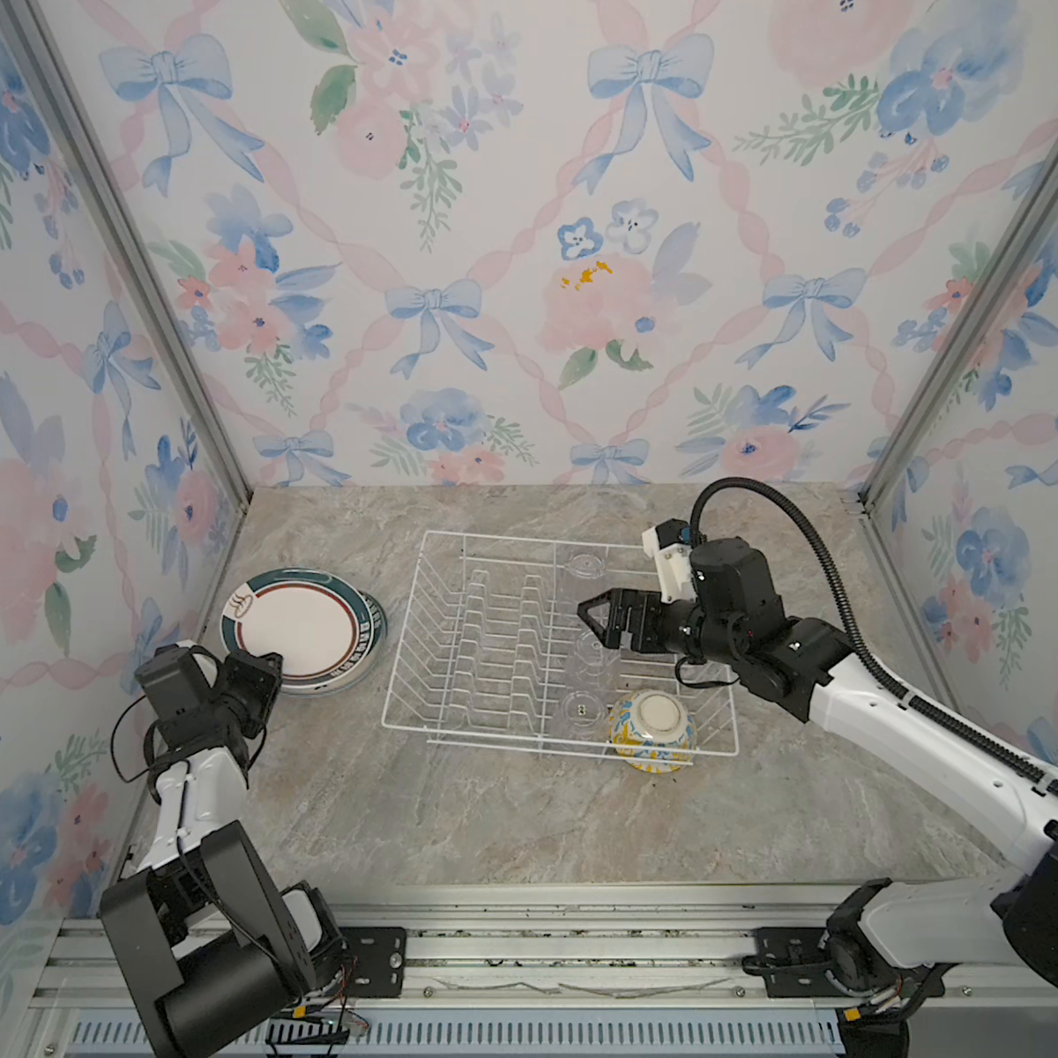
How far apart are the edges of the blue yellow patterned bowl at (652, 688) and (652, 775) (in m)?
0.113
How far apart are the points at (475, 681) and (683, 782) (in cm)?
32.0
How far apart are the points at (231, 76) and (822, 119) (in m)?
0.698
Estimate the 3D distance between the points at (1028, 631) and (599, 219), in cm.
79.9
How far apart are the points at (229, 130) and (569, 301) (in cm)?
47.9
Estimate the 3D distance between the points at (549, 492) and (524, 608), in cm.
31.4
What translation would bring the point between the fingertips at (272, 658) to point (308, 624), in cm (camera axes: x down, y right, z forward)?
-3.9, 2.6, 6.8
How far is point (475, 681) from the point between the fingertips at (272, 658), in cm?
28.3
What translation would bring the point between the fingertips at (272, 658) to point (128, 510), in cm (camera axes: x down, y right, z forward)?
-20.1, -21.8, 4.0
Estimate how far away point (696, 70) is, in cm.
76.2
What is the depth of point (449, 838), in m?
0.847
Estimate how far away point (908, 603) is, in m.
1.126
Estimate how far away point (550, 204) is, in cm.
87.1
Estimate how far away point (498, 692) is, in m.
0.970
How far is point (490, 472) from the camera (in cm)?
122.3
